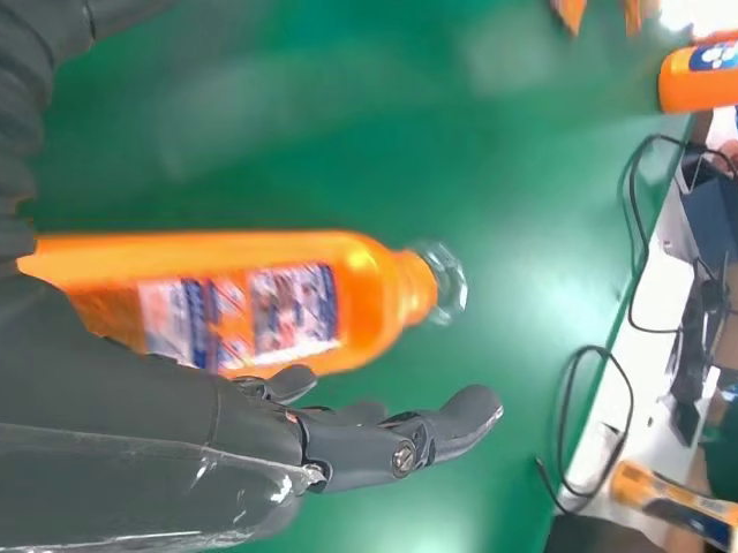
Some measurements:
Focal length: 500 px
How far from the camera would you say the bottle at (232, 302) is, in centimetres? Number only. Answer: 22.4
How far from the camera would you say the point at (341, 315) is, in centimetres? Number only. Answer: 26.7
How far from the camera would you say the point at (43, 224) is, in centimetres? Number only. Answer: 24.4
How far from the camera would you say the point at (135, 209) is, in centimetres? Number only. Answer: 27.2
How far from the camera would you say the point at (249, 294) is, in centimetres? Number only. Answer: 23.0
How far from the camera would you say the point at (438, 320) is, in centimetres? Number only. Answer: 43.9
